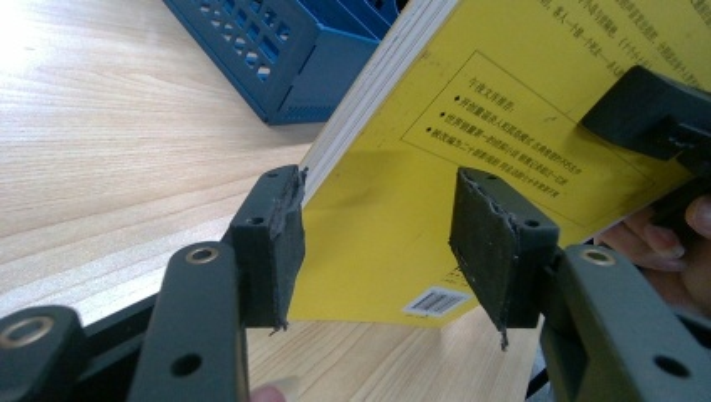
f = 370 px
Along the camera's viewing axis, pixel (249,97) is 12 inches out.
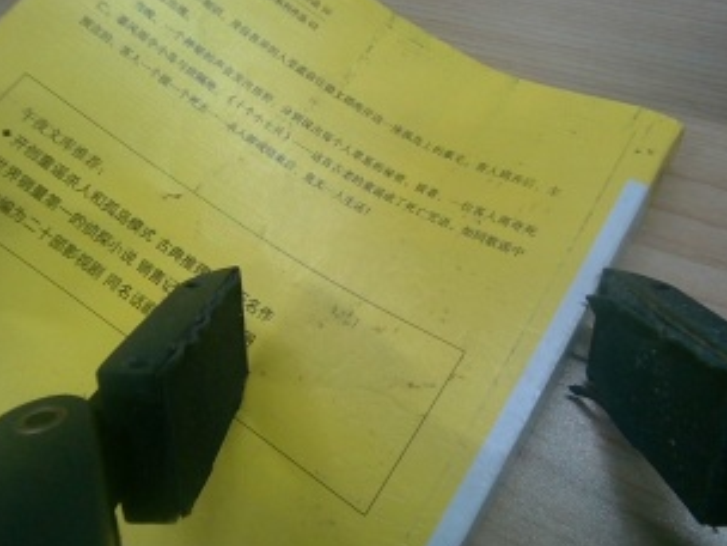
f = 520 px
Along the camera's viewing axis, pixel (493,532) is 4 inches out.
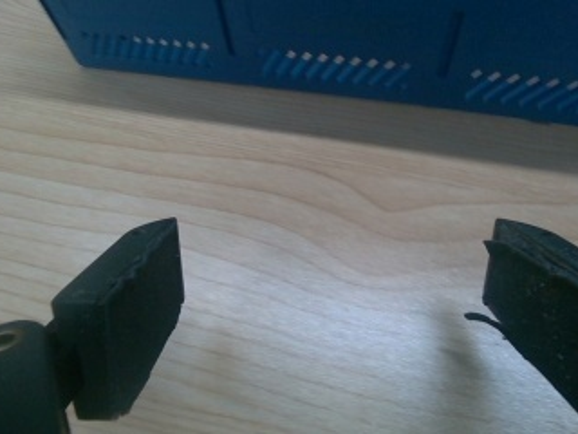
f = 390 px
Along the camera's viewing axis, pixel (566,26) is 5 inches out.
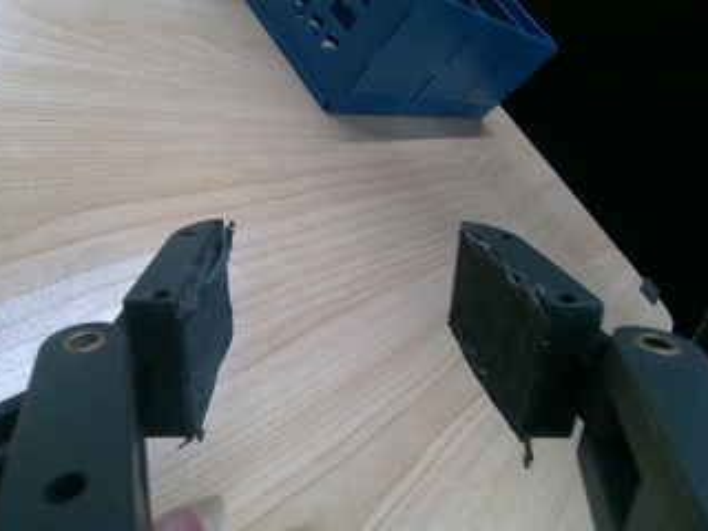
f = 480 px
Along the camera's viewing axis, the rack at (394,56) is 12 inches out.
